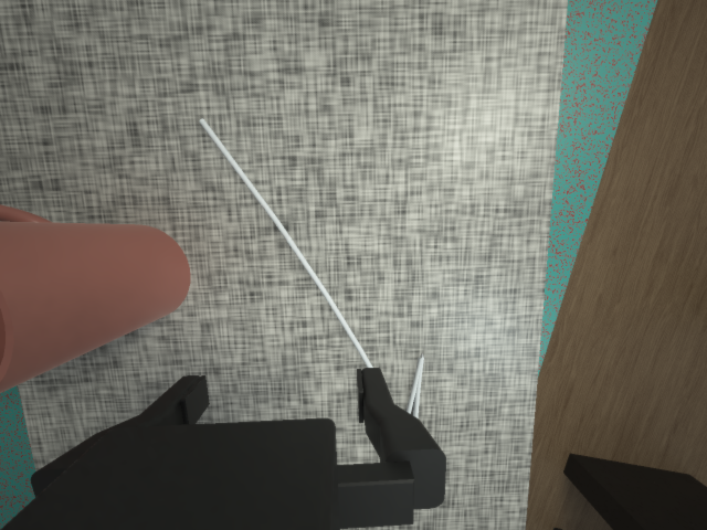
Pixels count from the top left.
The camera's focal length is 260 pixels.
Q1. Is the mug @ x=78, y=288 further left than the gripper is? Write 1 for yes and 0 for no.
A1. 1

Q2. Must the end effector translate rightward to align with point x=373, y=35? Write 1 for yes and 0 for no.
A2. 1

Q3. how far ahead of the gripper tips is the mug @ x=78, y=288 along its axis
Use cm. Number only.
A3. 2.0

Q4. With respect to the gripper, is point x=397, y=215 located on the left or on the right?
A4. right

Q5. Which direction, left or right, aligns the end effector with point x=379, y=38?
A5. right

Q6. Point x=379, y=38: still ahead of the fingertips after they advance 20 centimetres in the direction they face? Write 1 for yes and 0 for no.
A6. 0

